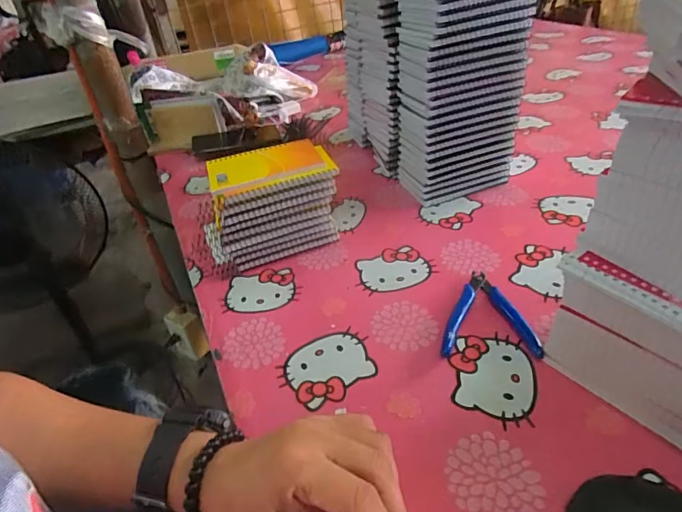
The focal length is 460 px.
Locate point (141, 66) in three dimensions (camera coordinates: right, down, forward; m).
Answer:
(-0.447, -0.424, 1.018)

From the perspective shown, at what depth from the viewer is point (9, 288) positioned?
3.894 ft

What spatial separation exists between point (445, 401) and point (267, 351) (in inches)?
6.88

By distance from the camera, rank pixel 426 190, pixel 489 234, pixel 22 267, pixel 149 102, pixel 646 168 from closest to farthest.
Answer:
pixel 646 168
pixel 489 234
pixel 426 190
pixel 149 102
pixel 22 267

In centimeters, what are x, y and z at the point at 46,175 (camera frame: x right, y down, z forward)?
(-111.7, -30.6, 172.6)

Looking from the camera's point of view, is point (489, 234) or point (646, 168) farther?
point (489, 234)

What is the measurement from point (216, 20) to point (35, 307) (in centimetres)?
98.1

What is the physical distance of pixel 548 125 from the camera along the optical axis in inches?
30.95

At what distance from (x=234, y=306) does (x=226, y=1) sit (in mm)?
1195

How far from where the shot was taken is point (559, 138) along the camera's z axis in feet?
2.447

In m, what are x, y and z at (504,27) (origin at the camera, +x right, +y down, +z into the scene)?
(0.185, -0.259, 0.516)

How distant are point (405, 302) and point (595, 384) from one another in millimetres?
185

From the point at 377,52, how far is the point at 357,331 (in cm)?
39.5

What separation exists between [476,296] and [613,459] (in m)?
0.186

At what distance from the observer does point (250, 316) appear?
49.0cm

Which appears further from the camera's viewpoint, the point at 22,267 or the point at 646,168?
the point at 22,267

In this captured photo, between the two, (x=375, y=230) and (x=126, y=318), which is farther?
(x=126, y=318)

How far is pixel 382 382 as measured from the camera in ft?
1.307

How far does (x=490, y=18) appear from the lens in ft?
1.656

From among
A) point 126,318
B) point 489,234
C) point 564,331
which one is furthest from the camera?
point 126,318

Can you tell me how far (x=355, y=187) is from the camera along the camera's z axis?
684 mm

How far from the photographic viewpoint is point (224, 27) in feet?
4.665

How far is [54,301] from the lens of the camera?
4.031 ft
